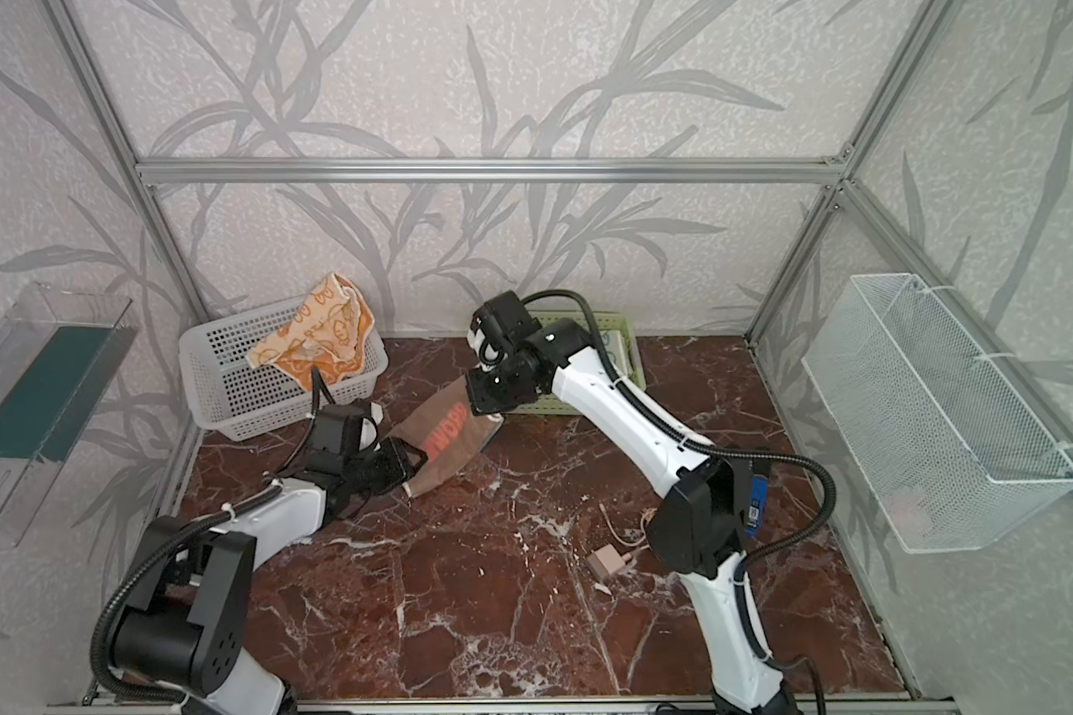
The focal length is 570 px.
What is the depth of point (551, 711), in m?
0.793
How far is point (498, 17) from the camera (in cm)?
81.7
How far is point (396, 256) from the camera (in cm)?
114.0
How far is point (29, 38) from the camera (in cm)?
76.0
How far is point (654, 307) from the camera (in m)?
1.248
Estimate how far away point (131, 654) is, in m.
0.457
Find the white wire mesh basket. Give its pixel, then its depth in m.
(927, 453), 0.807 m
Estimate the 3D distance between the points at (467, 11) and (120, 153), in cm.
59.4
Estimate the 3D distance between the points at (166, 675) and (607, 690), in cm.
59.9
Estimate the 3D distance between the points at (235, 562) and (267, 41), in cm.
75.9
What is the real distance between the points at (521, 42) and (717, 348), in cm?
74.3
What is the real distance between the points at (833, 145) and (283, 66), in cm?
90.4
